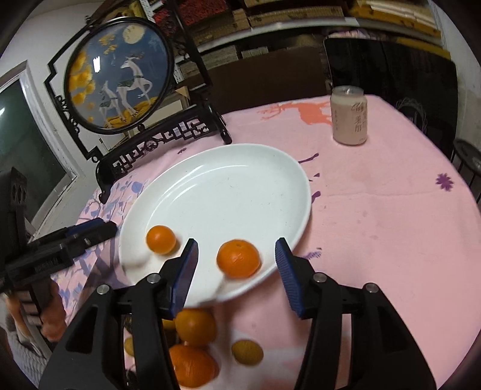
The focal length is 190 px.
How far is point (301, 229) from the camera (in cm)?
14.9
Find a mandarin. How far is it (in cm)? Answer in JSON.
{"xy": [161, 240], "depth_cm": 19.0}
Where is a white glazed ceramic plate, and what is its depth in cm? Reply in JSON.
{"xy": [244, 191], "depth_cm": 25.1}
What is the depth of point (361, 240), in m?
0.15
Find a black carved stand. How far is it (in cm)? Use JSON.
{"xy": [197, 121], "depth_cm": 42.2}
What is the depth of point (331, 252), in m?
0.16
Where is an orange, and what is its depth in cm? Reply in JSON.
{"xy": [237, 257], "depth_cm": 14.8}
